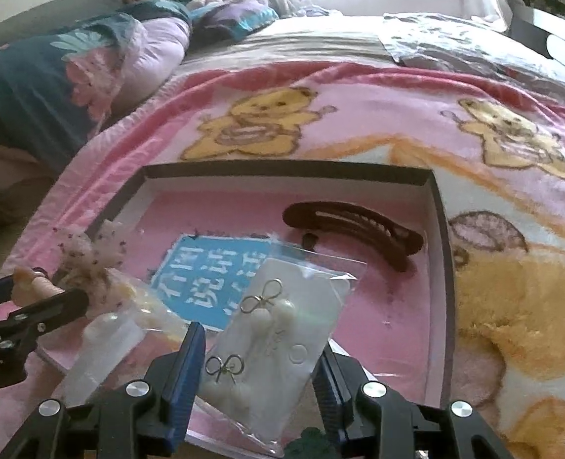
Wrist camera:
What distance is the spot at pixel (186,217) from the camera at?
~289 millimetres
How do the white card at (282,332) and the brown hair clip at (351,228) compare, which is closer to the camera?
the white card
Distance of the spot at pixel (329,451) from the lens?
~131 millimetres
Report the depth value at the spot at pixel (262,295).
~116 millimetres
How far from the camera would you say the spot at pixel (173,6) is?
~797 millimetres
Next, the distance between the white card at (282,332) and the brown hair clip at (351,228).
~136 millimetres
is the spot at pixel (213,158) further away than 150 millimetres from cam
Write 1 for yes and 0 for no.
1
